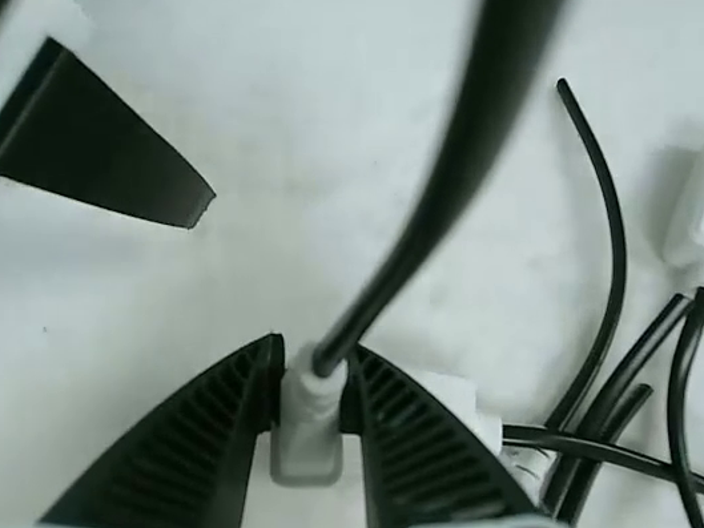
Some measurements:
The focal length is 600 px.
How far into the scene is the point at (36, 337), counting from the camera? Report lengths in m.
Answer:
About 0.172 m
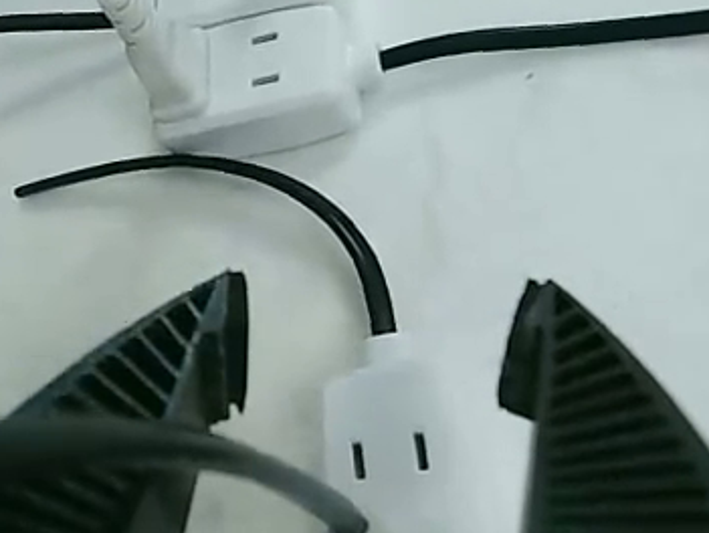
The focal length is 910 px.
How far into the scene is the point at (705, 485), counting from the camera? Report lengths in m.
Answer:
About 0.095 m
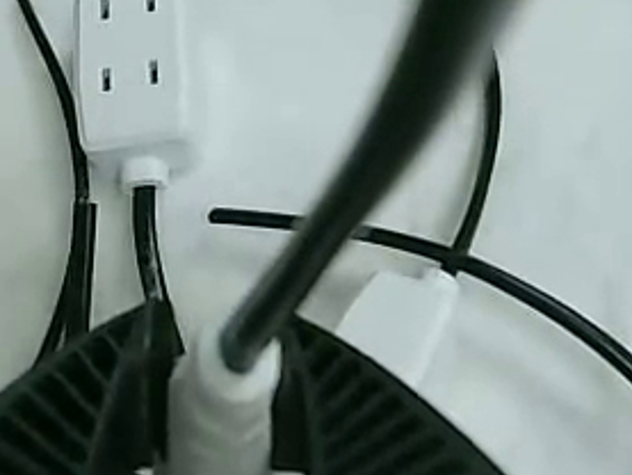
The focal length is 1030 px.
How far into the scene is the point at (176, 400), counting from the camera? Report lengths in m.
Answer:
About 0.125 m
